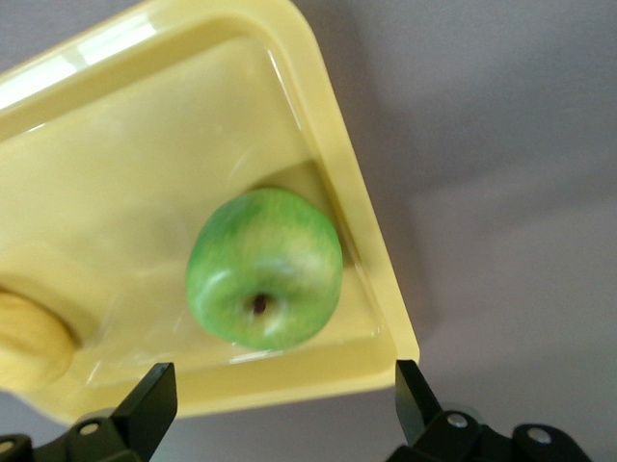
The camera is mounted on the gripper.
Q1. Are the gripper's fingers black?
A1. Yes, they are black.

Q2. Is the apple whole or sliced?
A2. Whole.

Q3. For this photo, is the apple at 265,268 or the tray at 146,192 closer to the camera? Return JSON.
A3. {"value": "apple"}

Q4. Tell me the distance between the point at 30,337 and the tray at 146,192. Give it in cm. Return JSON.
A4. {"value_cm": 15.7}

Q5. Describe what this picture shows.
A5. A green apple and a rounded yellow object sit in a yellow tray on a grey surface, with two dark gripper fingers at the bottom edge.

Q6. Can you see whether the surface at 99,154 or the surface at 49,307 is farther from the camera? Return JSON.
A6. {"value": "surface at 49,307"}

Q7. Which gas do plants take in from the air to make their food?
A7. Plants take in carbon dioxide to make their food.

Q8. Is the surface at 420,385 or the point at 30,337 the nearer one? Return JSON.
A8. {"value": "surface at 420,385"}

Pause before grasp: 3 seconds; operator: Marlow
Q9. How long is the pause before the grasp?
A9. The pause before the grasp is 3 seconds.

